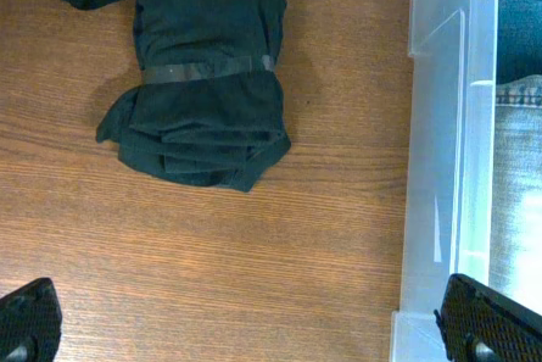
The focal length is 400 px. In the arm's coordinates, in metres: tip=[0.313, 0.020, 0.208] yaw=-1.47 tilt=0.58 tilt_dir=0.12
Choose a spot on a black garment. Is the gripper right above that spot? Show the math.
Black garment: at (197, 131)
Spot straight below the gripper: (255, 234)
Gap right in the image ≈ -0.043 m
Gap up in the image ≈ 0.075 m
Image right, in the arm's axes = (cos(yaw), sin(yaw)) = (cos(-1.47), sin(-1.47)) = (0.101, -0.995)
Image up, in the arm's axes = (-sin(yaw), cos(yaw)) = (0.995, 0.101)
Move = gap right × image right + gap up × image up = -0.043 × (0.101, -0.995) + 0.075 × (0.995, 0.101) = (0.070, 0.050) m
Target = tip + move = (0.313, 0.020) + (0.070, 0.050) = (0.383, 0.070) m
Distance to move = √(0.070² + 0.050²) = 0.086 m
Lined up (within 0.02 m)? 0.086 ≥ 0.02, so no
